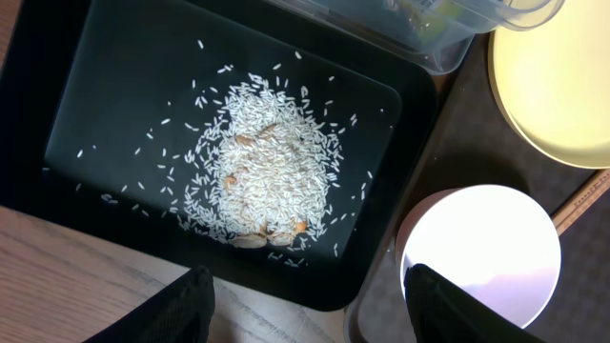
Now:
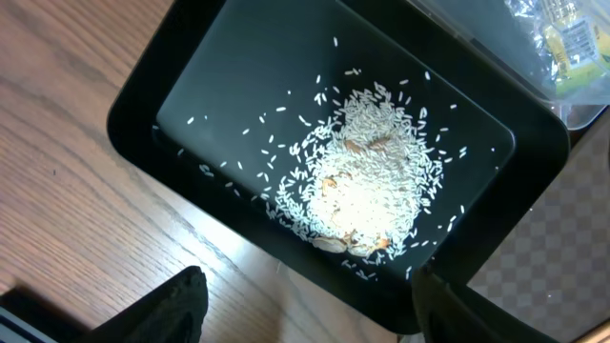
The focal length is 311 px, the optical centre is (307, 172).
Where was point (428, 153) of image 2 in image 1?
[320, 129]
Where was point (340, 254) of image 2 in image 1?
[263, 248]
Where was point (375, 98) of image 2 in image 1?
[253, 89]
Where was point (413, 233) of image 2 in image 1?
[329, 210]
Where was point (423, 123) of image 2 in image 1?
[307, 101]
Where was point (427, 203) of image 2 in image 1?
[334, 177]
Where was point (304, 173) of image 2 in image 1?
[206, 178]
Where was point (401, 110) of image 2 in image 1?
[282, 93]
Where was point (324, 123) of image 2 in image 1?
[211, 124]
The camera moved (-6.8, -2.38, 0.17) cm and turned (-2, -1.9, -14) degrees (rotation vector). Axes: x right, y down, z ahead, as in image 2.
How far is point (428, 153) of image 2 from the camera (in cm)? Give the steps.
Same point in image 1: (320, 129)
Lens distortion: small
With the camera's turn undone = (320, 129) rotated by (2, 1.9, 14) degrees = (342, 124)
Parallax in x = 342 - 428 = -86 px
Pixels from centre = 342 - 307 = 35 px
Depth = (focal length · move right - pixels from centre · move ahead) / parallax = (311 · (-6.8) - 35 · 0.17) / (-86) = (-2114.8 - 5.95) / (-86) = -2120.75 / (-86) = 24.7 cm
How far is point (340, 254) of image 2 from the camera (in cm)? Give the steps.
Same point in image 1: (263, 248)
Lens distortion: small
With the camera's turn undone = (263, 248) rotated by (2, 1.9, 14) degrees = (258, 225)
Parallax in x = 258 - 340 = -82 px
Pixels from centre = 258 - 307 = -49 px
Depth = (focal length · move right - pixels from centre · move ahead) / parallax = (311 · (-6.8) - (-49) · 0.17) / (-82) = (-2114.8 - (-8.33)) / (-82) = -2106.47 / (-82) = 25.7 cm
